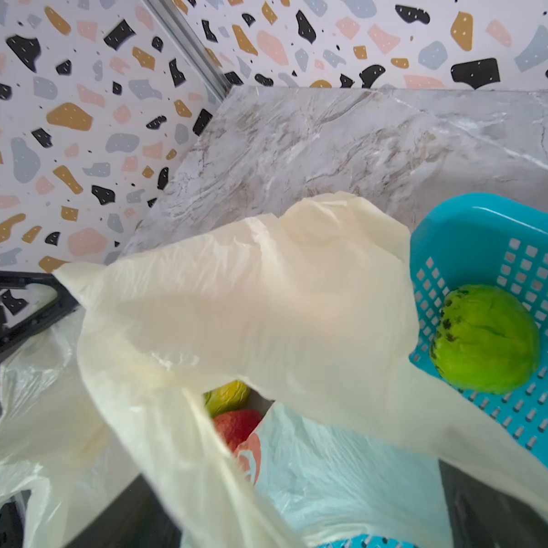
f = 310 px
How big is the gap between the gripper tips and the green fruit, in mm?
Approx. 156 millimetres

